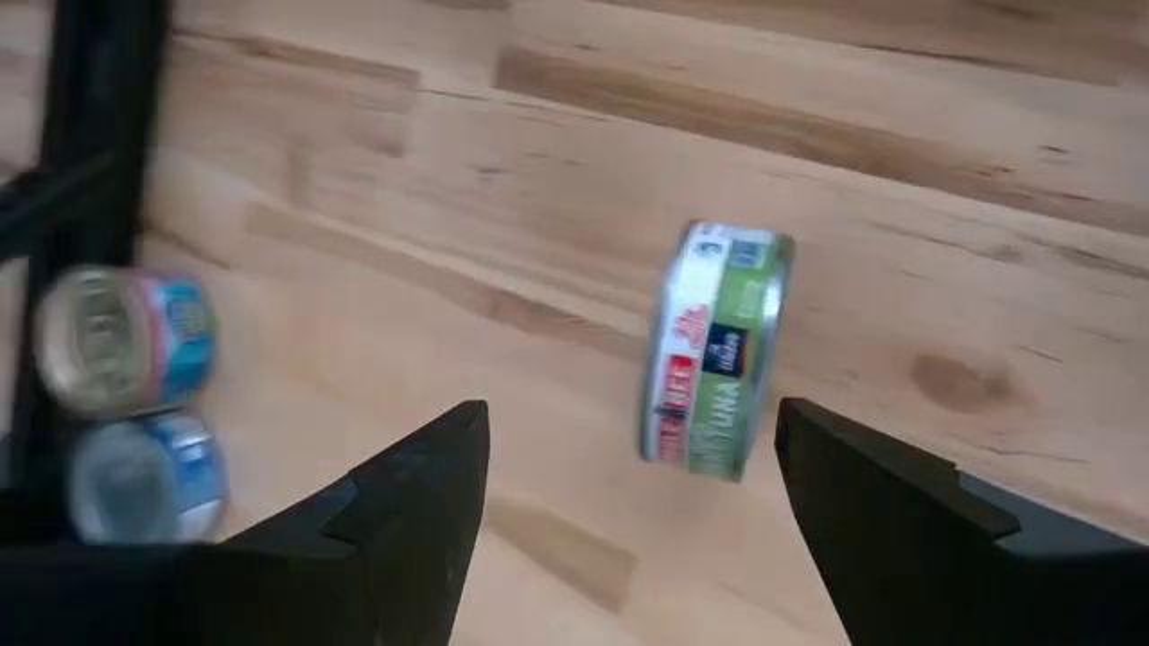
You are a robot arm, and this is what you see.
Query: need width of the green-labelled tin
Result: 3.4cm
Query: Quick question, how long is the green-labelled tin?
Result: 7.4cm
